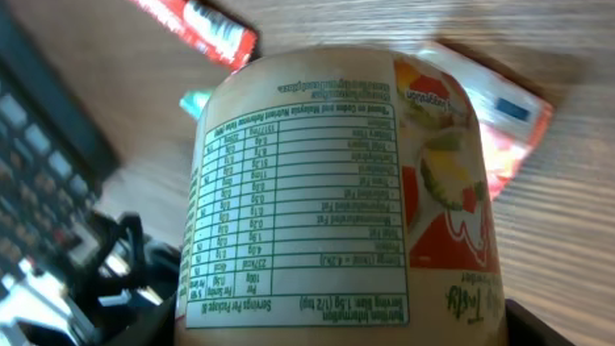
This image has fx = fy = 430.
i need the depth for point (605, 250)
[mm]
179 millimeters
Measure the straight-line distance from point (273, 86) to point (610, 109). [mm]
125 millimeters
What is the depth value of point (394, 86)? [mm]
77 millimeters
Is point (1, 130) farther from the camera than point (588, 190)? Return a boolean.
true
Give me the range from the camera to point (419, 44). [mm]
166 millimeters
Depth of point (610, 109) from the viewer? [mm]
137 millimeters
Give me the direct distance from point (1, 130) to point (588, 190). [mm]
485 millimeters
